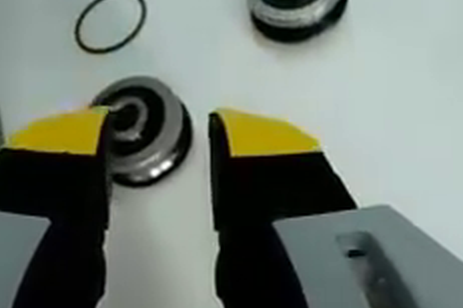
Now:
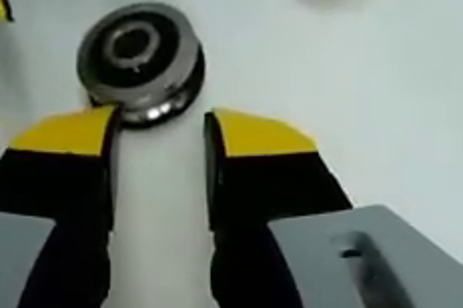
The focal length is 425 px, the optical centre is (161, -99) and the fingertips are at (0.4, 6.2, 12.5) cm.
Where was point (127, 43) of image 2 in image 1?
[121, 117]
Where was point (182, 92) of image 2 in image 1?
[173, 152]
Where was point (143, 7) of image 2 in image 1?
[132, 81]
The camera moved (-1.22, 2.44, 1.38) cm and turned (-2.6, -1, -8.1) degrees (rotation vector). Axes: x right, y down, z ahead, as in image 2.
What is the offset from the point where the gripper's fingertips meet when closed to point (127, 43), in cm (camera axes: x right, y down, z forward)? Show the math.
In image 1: (121, 117)
Lens distortion: too large to triangulate
Estimated depth ≈ 13.2 cm
Right of the camera ≈ -1.1 cm
Down from the camera ≈ 4.6 cm
Offset = (right, down, depth) − fingertips = (-1.1, 4.6, 13.2) − (0.4, 6.2, 12.5) = (-1.5, -1.6, 0.7) cm
If I closed now, would that point be between the fingertips? maybe
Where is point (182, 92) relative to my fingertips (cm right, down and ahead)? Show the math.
In image 1: (173, 152)
Lens distortion: too large to triangulate
Estimated depth ≈ 12.1 cm
Right of the camera ≈ 0.6 cm
Down from the camera ≈ 5.9 cm
Offset = (right, down, depth) − fingertips = (0.6, 5.9, 12.1) − (0.4, 6.2, 12.5) = (0.2, -0.3, -0.4) cm
If I closed now, would that point be between the fingertips? yes
